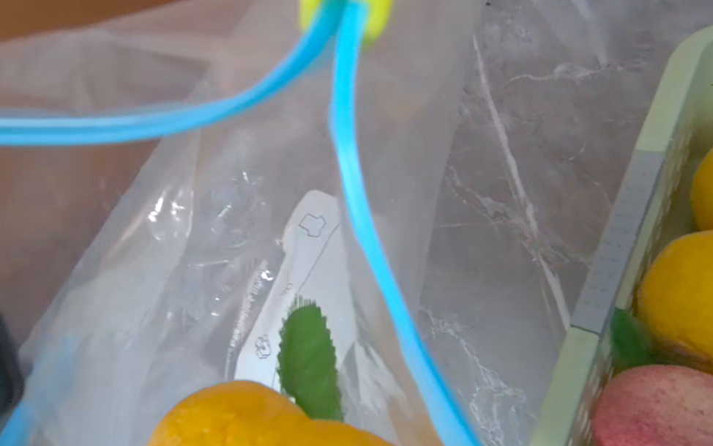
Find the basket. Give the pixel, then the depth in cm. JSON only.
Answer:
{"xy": [613, 244], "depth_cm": 22.1}

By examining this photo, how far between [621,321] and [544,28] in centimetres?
23.6

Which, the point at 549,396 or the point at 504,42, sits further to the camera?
the point at 504,42

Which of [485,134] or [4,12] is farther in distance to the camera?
[4,12]

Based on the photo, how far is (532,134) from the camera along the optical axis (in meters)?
0.355

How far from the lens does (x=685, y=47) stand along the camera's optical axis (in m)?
0.250

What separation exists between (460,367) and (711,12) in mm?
256

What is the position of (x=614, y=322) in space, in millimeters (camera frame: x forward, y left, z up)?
(230, -110, -42)

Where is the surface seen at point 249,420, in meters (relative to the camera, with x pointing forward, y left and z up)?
(0.083, 0.019, -0.033)

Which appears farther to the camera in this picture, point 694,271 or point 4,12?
point 4,12

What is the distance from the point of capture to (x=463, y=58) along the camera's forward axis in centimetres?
41.0

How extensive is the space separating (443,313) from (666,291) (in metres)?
0.120

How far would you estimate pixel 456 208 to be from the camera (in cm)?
35.0

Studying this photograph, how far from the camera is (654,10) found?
1.203 ft

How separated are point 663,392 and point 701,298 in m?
0.042

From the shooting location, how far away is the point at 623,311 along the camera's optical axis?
0.229m

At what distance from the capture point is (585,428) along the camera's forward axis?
0.219 m

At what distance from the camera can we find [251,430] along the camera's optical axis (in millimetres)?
82
